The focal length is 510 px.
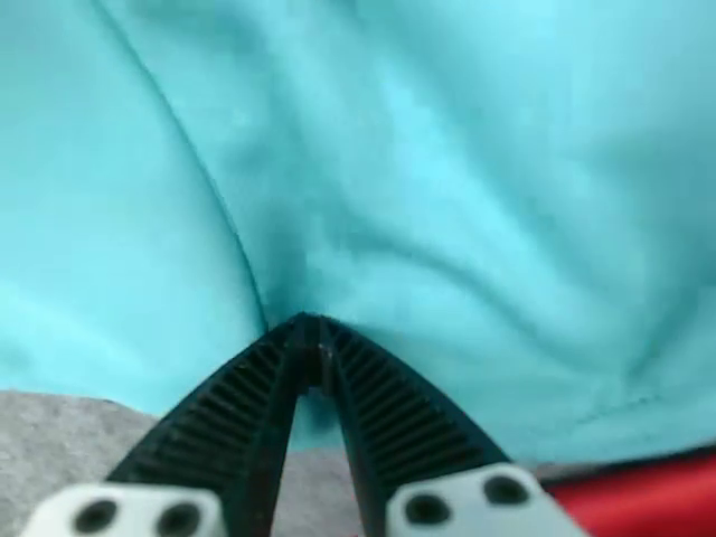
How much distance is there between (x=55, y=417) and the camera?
15.7 centimetres

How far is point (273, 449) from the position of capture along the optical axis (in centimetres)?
9.9

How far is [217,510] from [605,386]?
10.4 cm

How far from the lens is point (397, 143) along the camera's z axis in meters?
0.113

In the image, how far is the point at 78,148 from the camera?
111 millimetres

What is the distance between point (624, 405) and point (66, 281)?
0.474 feet

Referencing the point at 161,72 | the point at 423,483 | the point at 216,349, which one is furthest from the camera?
the point at 216,349

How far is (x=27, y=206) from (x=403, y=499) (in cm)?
10.2

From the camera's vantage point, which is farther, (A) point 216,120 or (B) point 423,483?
(A) point 216,120

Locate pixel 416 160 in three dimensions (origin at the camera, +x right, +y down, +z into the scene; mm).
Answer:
(15, -23, 115)

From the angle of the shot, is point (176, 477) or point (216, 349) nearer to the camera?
point (176, 477)

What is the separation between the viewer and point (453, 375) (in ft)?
0.435

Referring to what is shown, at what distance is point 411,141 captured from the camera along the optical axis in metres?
0.113

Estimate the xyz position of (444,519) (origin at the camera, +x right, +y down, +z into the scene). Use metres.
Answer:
(0.013, 0.037, 0.074)

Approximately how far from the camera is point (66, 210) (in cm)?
11.6

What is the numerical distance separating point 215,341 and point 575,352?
0.300ft

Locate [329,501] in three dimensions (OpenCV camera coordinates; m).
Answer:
(-0.007, 0.077, 0.164)

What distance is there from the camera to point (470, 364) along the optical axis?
0.432 feet

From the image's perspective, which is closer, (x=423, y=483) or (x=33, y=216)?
(x=423, y=483)

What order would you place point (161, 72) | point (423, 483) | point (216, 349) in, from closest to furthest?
point (423, 483) → point (161, 72) → point (216, 349)

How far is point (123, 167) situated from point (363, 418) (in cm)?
7.5

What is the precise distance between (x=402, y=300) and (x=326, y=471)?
66 mm

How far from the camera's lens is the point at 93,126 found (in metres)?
0.109
